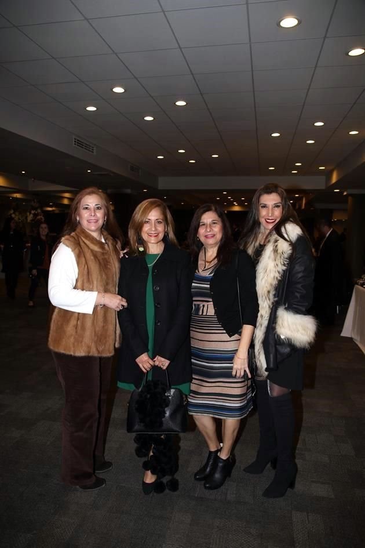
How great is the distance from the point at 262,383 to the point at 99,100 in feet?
16.2

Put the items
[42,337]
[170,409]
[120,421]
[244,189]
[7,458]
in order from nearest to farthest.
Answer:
[170,409] → [7,458] → [120,421] → [42,337] → [244,189]

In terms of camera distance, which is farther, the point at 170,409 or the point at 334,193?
the point at 334,193

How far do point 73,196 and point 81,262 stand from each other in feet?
62.9

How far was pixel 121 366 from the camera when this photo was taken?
2.26m

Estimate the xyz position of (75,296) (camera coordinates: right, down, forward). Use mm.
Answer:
(-573, 117, 2117)

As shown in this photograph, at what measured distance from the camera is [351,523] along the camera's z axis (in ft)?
7.00

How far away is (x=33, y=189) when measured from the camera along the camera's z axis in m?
16.7

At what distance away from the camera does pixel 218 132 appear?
7.57 metres

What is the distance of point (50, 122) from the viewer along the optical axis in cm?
709

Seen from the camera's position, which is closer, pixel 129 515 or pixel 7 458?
pixel 129 515

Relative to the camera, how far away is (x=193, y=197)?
18.7 metres

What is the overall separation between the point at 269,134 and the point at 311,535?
702 cm

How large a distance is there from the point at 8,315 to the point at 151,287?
618 cm

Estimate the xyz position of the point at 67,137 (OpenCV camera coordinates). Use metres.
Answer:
(-2.25, -2.66, 7.77)

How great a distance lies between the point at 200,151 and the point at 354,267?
24.2 ft

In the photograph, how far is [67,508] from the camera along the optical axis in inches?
87.6

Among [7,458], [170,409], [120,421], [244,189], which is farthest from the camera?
[244,189]

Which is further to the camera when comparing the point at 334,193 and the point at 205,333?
the point at 334,193

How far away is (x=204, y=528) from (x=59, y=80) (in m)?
5.11

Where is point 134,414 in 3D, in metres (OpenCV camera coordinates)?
(-0.26, 0.76, 2.16)

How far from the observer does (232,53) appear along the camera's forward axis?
420 centimetres

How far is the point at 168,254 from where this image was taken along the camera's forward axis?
2.25 metres
